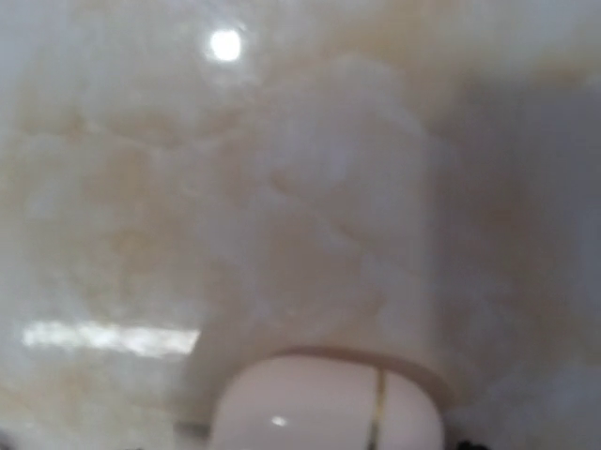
Operator: Give me the range from the camera to the spot at (x=472, y=389). Report lengths in millimeters.
Robot: 93
Operator: At what distance from the camera does the spot at (x=577, y=184) appear (millimeters)?
Robot: 81
Operator: Where along the depth axis is the spot at (x=39, y=378), counting from the camera (millimeters)?
Robot: 110
Operator: How far back from the lens is the spot at (x=547, y=169) (millimeters)?
Robot: 81
